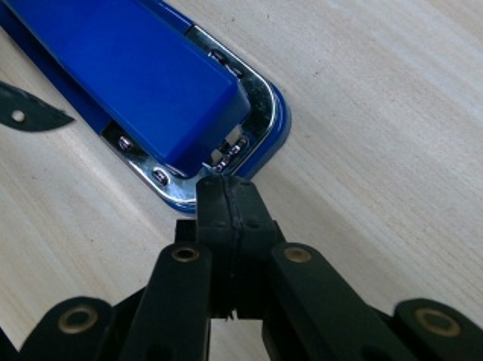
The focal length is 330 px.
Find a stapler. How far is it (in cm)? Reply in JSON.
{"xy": [176, 103], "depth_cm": 6.9}
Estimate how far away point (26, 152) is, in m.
0.147
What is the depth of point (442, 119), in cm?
11.1
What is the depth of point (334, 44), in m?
0.120
